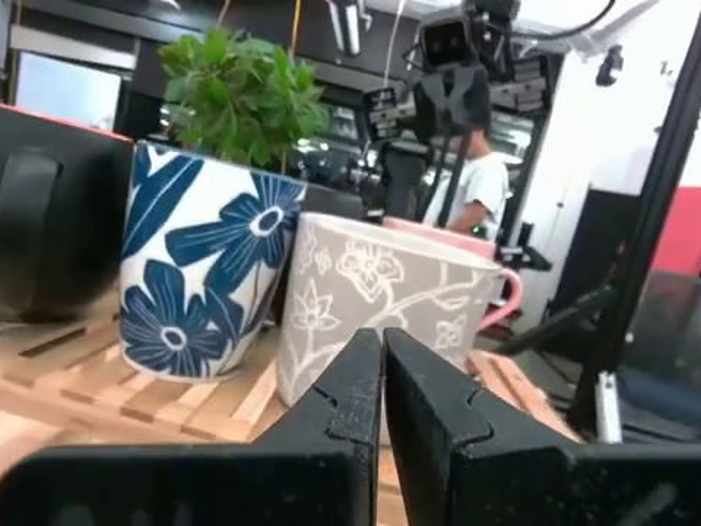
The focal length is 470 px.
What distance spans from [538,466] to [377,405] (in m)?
0.031

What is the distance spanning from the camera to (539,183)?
5.292 m

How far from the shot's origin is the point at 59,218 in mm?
215

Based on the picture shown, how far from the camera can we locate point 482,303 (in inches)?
8.73

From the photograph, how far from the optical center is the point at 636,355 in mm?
3409

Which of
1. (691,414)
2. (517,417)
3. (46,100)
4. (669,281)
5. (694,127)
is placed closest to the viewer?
(517,417)

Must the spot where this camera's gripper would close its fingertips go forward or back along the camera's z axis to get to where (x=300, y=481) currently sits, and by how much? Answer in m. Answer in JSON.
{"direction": "back", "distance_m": 0.075}

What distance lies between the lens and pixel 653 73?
457.6 centimetres

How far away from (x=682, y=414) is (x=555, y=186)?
9.842ft

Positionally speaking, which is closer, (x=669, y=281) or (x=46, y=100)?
(x=669, y=281)

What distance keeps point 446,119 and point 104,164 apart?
31.2cm

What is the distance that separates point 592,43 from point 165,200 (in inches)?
230.81

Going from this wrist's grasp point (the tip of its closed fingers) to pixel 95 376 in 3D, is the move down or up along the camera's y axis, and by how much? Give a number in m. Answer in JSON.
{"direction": "down", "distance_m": 0.034}

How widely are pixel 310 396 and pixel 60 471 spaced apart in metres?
0.040

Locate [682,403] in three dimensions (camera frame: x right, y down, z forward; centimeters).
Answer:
(195.4, 83.1, 280.6)

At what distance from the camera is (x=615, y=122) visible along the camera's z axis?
4.800 meters

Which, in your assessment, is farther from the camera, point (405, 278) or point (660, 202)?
point (660, 202)

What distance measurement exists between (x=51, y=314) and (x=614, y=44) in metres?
5.800

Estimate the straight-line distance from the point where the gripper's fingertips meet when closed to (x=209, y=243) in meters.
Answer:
0.131

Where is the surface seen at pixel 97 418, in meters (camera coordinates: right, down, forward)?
(-0.111, 0.068, 0.201)

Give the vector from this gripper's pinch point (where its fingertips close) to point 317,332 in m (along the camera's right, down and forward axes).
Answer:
(-0.022, 0.012, 0.107)

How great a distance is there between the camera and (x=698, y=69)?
716 millimetres

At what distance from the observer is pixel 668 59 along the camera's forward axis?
4.474 metres

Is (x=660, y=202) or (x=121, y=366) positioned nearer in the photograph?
(x=121, y=366)

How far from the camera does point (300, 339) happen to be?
224mm

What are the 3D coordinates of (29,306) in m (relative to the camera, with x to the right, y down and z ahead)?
(-0.160, 0.022, 0.229)

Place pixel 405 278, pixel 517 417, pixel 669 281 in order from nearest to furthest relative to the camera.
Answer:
pixel 517 417 → pixel 405 278 → pixel 669 281
